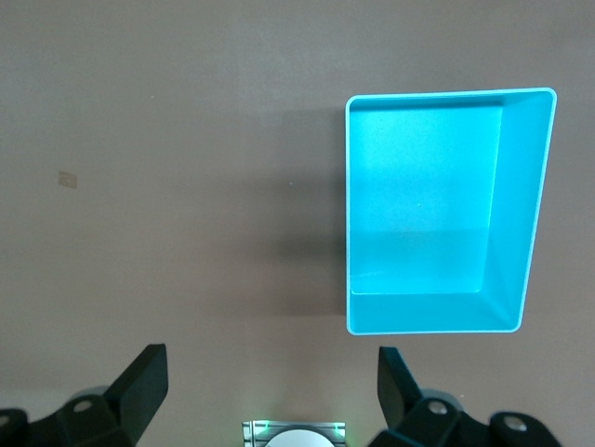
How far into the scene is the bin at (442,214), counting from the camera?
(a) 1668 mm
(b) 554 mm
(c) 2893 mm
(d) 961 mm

(b) 554 mm

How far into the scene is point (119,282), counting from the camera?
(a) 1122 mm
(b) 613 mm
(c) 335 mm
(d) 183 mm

(b) 613 mm

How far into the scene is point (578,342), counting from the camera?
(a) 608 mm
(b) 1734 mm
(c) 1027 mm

(a) 608 mm

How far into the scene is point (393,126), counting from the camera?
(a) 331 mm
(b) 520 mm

(b) 520 mm

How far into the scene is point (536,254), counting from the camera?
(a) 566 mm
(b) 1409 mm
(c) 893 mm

(a) 566 mm

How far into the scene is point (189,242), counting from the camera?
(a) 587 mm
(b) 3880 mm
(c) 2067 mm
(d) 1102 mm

(a) 587 mm

